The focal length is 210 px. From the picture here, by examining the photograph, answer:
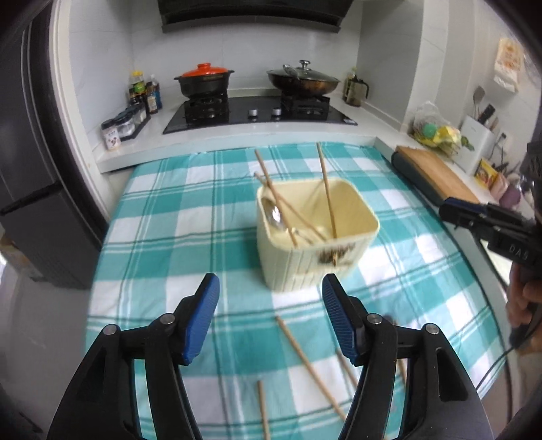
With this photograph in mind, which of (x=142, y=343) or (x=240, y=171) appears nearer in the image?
(x=142, y=343)

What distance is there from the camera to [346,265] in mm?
297

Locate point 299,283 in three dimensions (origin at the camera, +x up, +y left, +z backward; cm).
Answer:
(-8.9, -4.5, -30.2)

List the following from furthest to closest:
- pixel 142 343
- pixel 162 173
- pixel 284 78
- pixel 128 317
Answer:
pixel 284 78, pixel 162 173, pixel 128 317, pixel 142 343

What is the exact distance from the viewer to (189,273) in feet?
1.099

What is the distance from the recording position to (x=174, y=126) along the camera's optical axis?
0.636 meters

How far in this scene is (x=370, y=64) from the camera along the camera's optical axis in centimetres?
78.6

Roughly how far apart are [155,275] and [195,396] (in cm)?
21.6

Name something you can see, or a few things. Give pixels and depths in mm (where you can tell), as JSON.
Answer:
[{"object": "table", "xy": [163, 217], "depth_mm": 422}, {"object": "spoon", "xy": [275, 215], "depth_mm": 313}, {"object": "cream holder", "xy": [317, 234]}]

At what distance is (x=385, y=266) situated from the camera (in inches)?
14.03

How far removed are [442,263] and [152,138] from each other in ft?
3.010

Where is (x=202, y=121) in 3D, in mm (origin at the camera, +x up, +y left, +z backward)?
(372, 243, -664)

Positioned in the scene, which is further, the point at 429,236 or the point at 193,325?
the point at 429,236

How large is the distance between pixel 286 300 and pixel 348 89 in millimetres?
1173

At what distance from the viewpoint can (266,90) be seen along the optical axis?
0.963m

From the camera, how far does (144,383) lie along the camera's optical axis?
0.645ft

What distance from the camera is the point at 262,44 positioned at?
2.542 feet

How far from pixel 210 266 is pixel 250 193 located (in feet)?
0.681
